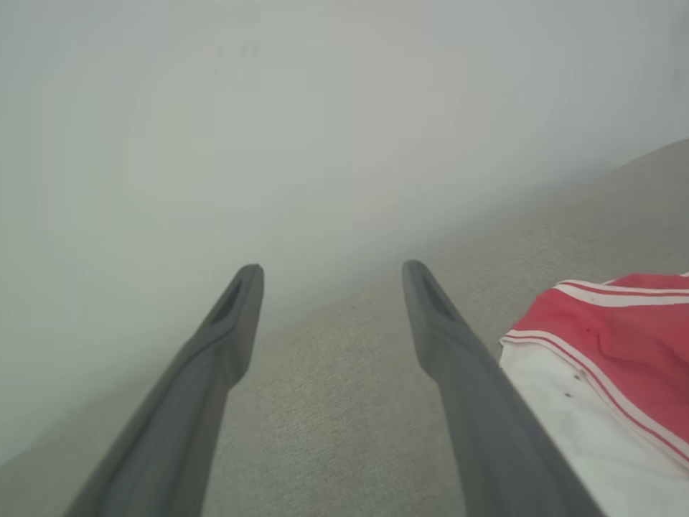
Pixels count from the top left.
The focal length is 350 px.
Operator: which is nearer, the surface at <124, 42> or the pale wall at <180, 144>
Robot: the surface at <124, 42>
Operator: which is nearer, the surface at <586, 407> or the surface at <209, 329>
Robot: the surface at <209, 329>
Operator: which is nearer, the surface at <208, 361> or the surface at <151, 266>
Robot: the surface at <208, 361>
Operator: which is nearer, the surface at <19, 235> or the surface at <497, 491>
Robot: the surface at <497, 491>
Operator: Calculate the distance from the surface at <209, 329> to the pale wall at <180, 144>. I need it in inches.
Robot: 14.7 in
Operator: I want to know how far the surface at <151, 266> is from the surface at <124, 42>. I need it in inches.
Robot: 10.0 in
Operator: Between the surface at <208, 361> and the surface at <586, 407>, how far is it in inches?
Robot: 9.3 in
